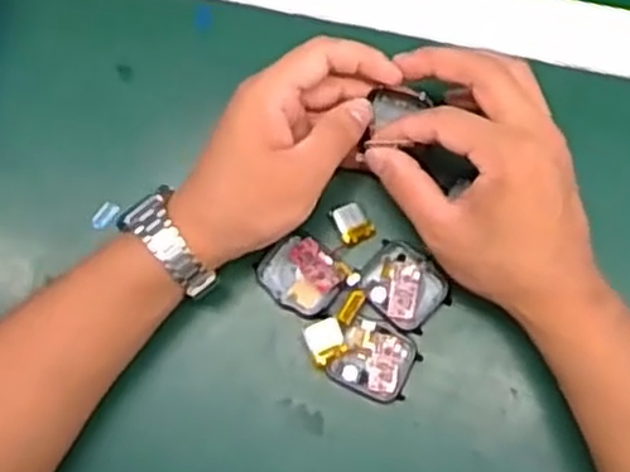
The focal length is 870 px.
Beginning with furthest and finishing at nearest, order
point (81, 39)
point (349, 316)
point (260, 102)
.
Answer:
point (81, 39), point (349, 316), point (260, 102)

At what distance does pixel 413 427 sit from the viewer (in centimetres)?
45.8

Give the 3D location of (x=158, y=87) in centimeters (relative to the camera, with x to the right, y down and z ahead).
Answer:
(-9.2, -8.7, 50.9)

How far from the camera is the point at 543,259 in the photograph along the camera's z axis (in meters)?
0.397

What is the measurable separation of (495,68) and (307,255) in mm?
138

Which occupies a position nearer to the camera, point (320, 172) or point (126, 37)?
point (320, 172)

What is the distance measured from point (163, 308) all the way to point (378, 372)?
0.115 metres

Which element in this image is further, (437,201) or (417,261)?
(417,261)

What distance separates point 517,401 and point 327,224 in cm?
13.8

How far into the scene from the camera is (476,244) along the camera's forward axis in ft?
1.335

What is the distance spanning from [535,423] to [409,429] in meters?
0.066

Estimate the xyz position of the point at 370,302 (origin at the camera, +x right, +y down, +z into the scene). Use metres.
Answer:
(0.030, 0.035, 0.461)

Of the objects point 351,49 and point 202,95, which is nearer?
point 351,49

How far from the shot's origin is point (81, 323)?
41.7cm

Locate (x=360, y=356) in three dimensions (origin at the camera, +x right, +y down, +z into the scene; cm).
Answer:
(2.4, 6.3, 45.6)

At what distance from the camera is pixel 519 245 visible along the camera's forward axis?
39.7cm

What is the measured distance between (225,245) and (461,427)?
0.514 feet

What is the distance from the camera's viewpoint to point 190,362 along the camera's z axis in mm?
470

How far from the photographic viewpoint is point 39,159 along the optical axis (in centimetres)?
49.7

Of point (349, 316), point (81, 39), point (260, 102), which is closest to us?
point (260, 102)

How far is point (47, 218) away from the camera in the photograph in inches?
19.52

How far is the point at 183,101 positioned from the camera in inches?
20.12

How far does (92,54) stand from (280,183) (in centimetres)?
16.1
